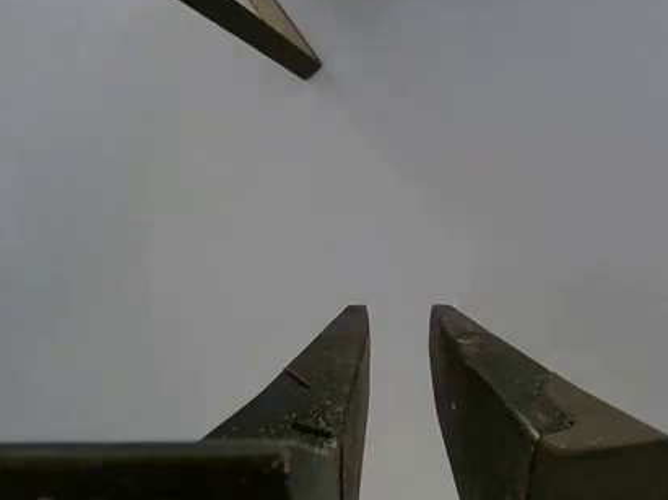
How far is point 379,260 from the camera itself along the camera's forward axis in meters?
0.229

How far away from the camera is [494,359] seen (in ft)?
0.253

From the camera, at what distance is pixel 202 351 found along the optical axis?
275 millimetres

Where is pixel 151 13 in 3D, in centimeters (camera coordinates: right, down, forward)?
(-10.1, -13.2, 29.9)

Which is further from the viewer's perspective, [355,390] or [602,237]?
[602,237]

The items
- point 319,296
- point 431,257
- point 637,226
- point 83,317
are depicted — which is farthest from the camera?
point 83,317

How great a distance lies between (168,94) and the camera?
29.1 cm

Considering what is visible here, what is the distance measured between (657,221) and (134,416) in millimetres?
273

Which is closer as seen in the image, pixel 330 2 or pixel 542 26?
pixel 542 26

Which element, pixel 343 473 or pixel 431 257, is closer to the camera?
pixel 343 473

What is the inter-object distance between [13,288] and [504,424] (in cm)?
36.7

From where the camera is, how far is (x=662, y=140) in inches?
7.01

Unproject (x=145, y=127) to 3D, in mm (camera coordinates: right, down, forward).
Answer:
(-104, -68, 299)

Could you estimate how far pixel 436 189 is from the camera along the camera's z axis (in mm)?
217

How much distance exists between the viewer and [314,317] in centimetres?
24.3

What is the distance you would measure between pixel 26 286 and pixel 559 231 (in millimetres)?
319

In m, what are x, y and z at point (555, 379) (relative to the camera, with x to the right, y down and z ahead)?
(0.030, 0.018, 0.071)

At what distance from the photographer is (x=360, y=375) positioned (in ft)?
0.268

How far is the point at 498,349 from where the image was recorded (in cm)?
8.1

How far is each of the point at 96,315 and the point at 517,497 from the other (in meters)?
0.298

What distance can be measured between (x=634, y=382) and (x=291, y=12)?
0.218 meters

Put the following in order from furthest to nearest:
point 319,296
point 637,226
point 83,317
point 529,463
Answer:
point 83,317 > point 319,296 > point 637,226 > point 529,463

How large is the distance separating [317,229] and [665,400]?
0.499 feet
